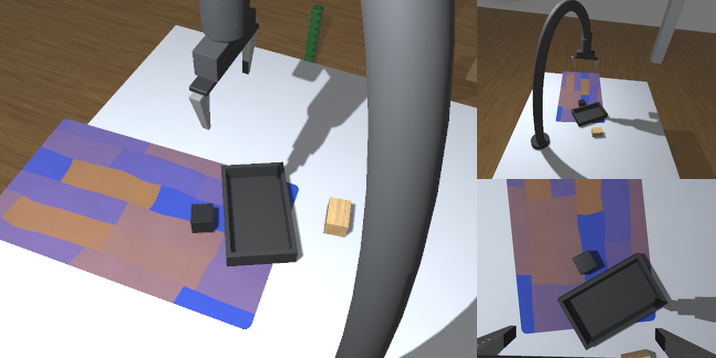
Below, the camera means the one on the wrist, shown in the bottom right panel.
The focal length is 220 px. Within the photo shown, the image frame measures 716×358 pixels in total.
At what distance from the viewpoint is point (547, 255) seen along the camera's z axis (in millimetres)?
453

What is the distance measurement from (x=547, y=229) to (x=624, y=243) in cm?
16.3

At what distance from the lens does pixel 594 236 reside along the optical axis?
456mm

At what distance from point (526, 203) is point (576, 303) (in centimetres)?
23.7

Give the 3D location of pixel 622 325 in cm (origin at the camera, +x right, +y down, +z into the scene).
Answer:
(5.0, 11.0, 42.7)

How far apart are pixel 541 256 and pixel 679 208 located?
0.307 m

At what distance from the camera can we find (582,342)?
0.425 metres

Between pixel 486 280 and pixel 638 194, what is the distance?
368 millimetres

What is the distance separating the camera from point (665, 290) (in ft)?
1.519

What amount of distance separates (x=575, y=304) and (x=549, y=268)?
3.67 inches

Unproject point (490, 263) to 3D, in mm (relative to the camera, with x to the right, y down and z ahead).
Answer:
(-224, -11, 451)

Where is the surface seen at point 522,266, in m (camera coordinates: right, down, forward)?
(-0.155, -0.004, 0.452)

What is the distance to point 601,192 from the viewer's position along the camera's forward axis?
455mm

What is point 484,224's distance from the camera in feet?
1.474

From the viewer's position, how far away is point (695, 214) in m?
0.463

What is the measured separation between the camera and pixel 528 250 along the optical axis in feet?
1.483

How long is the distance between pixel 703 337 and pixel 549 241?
38.3cm

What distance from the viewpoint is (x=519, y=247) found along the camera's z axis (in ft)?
1.481
